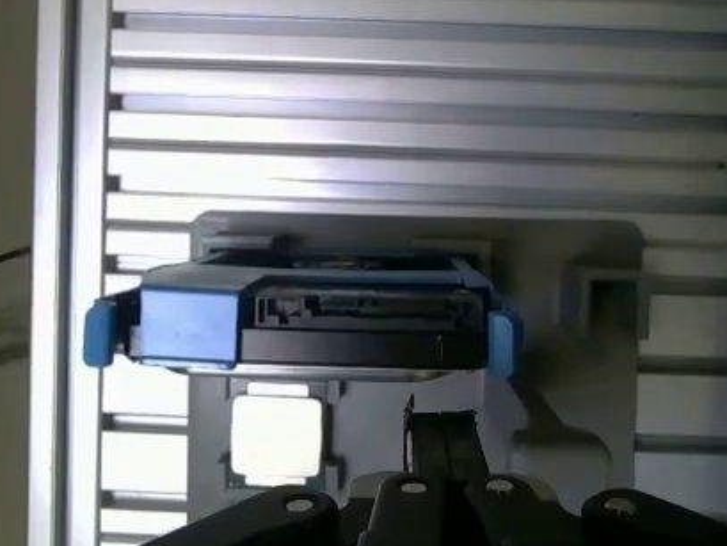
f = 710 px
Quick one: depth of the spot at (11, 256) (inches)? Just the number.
47
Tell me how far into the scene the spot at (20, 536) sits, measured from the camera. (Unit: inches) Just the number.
49
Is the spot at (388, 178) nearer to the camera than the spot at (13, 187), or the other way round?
spot at (388, 178)
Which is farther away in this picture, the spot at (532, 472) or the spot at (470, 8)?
spot at (470, 8)
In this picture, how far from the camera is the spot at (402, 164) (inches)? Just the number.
13
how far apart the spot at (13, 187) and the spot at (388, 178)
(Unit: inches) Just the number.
41
